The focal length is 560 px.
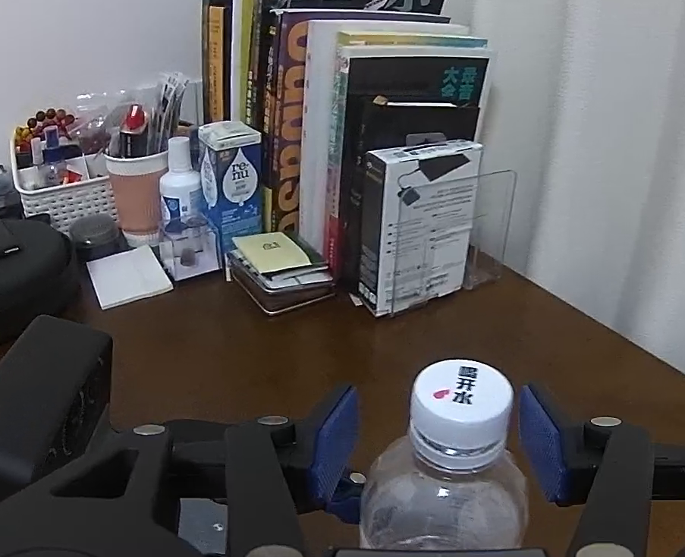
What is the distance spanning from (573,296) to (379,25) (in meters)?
0.338

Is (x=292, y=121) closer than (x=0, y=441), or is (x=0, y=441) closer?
(x=0, y=441)

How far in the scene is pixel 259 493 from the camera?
0.248ft

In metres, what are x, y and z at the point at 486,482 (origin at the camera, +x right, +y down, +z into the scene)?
(0.041, 0.062, 0.158)

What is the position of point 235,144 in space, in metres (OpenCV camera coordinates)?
(-0.105, -0.126, 0.528)

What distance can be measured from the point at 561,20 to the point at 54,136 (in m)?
0.570

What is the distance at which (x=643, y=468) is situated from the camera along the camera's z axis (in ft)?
0.240

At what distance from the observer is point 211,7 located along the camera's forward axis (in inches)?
21.34

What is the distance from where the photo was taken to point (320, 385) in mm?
436

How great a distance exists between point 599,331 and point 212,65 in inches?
18.95

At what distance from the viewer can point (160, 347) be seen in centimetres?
46.8

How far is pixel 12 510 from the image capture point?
65 mm

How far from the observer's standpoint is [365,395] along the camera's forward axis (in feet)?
1.400

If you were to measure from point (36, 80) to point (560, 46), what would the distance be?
63.8cm

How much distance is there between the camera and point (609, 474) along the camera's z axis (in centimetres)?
7.3

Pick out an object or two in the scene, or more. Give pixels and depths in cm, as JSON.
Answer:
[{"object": "white cap", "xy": [461, 410], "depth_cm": 15.0}]

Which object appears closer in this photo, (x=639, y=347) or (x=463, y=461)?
(x=463, y=461)

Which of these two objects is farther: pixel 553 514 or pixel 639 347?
pixel 639 347
